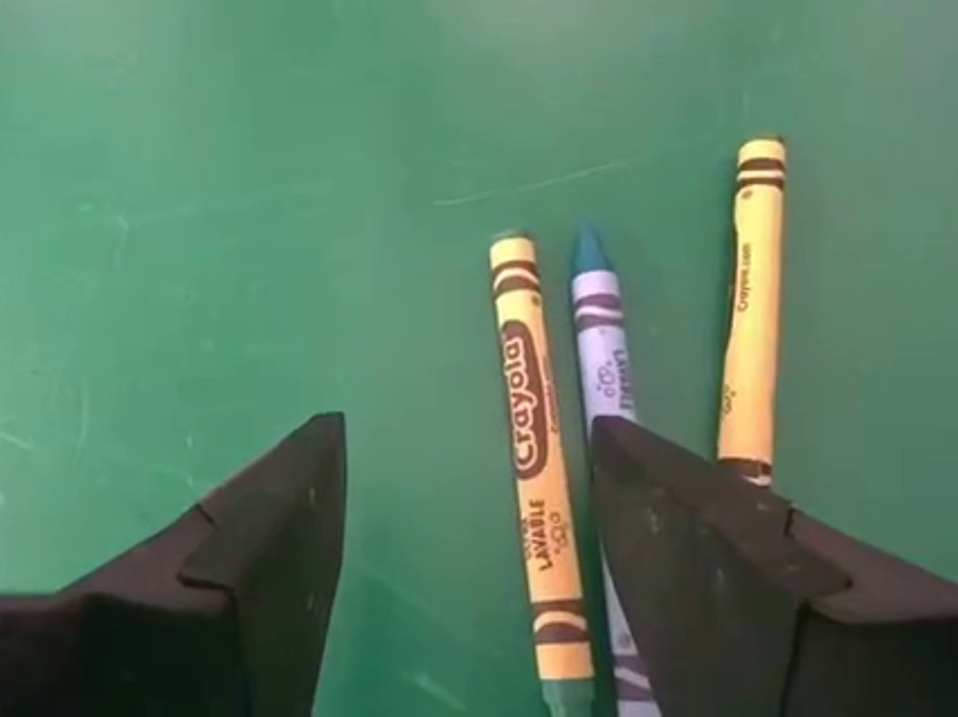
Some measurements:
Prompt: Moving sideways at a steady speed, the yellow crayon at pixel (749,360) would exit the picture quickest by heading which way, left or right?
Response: right

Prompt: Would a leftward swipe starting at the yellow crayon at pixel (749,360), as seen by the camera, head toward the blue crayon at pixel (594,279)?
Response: yes

